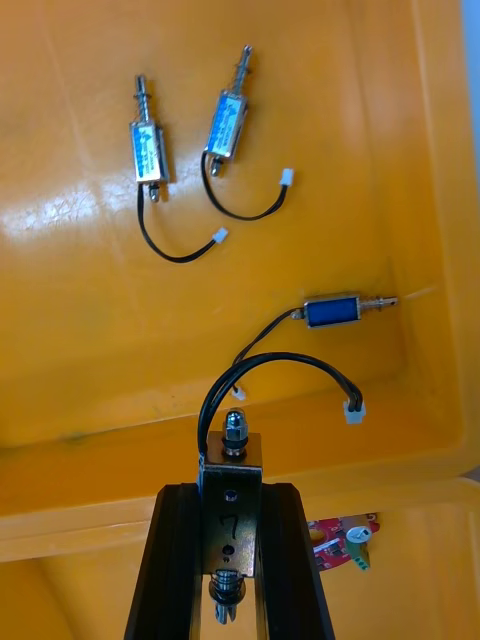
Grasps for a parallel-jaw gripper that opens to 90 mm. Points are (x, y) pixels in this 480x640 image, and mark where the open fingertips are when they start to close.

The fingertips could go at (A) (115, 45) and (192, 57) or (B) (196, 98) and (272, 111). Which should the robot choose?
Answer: B

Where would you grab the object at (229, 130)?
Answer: [[201, 95], [269, 117]]

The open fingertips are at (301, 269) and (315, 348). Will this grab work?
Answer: Yes

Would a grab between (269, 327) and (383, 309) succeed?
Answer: No

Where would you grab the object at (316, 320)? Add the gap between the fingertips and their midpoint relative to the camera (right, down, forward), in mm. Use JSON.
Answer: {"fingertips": [[320, 275], [327, 338]], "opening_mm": 39, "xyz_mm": [54, -2, 226]}

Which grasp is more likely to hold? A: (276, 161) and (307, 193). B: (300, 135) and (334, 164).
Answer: A

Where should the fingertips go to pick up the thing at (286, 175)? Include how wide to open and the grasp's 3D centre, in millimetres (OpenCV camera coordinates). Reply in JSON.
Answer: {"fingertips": [[256, 177], [300, 210]], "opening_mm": 29, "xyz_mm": [26, -63, 212]}

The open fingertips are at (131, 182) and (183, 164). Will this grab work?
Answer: Yes

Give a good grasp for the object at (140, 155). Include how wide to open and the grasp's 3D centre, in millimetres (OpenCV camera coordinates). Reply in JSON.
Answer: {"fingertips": [[118, 146], [184, 137]], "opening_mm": 37, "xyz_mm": [-43, -90, 209]}

